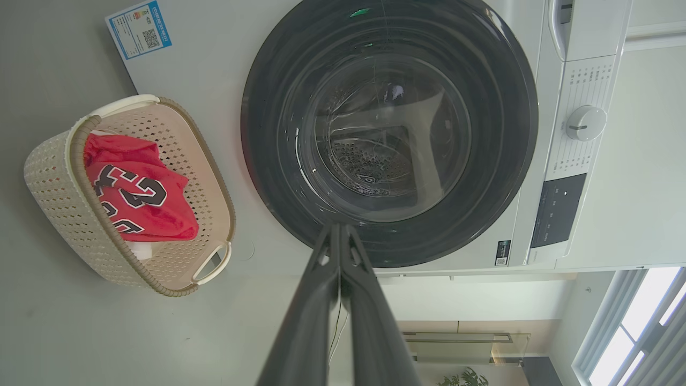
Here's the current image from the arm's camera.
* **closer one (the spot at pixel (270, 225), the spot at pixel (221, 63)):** The spot at pixel (221, 63)
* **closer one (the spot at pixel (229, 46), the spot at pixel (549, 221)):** The spot at pixel (229, 46)
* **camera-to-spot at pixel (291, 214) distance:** 0.50 metres
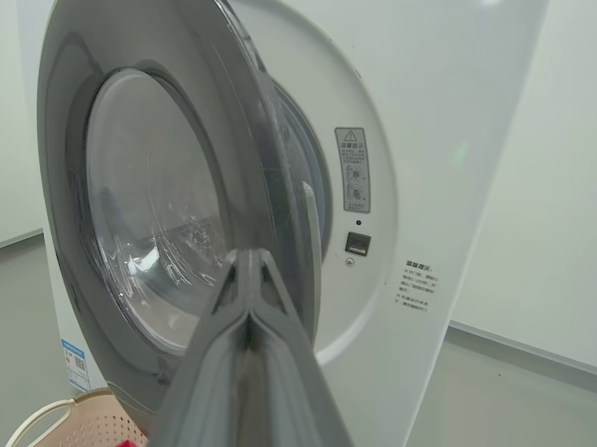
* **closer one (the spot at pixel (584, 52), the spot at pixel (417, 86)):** The spot at pixel (417, 86)
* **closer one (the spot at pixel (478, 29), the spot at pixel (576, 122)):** The spot at pixel (478, 29)
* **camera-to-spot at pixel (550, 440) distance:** 0.70 metres
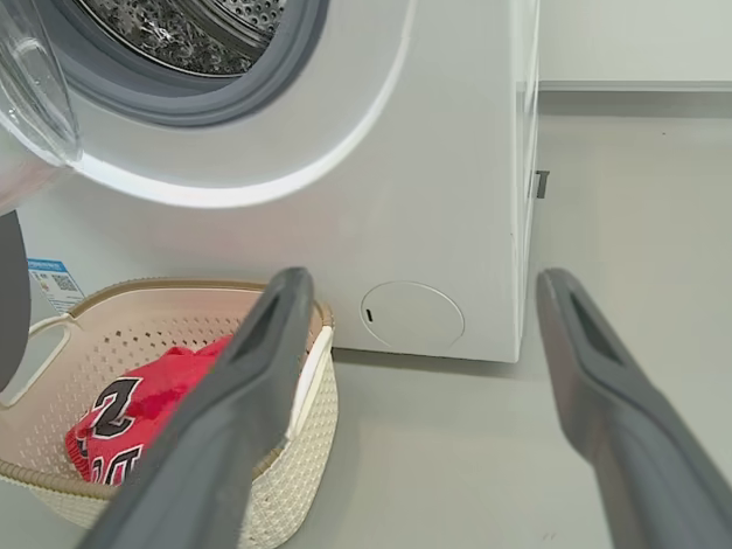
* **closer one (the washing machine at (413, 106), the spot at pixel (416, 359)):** The washing machine at (413, 106)
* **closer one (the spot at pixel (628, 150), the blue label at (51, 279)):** The blue label at (51, 279)
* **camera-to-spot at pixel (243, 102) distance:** 0.50 metres
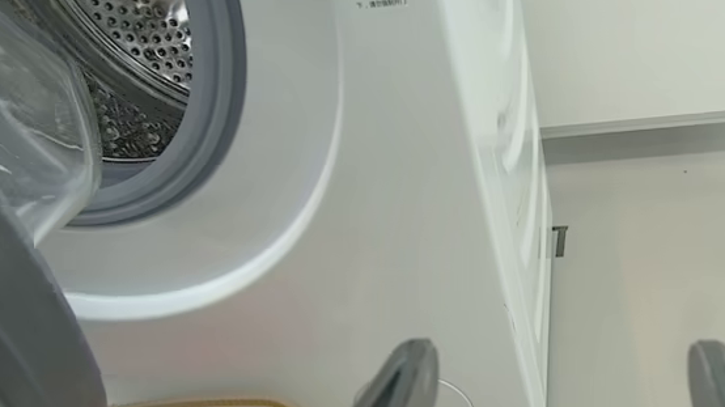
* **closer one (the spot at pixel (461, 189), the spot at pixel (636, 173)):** The spot at pixel (461, 189)
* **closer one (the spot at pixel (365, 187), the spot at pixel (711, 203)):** The spot at pixel (365, 187)
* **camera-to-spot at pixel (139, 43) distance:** 0.93 metres
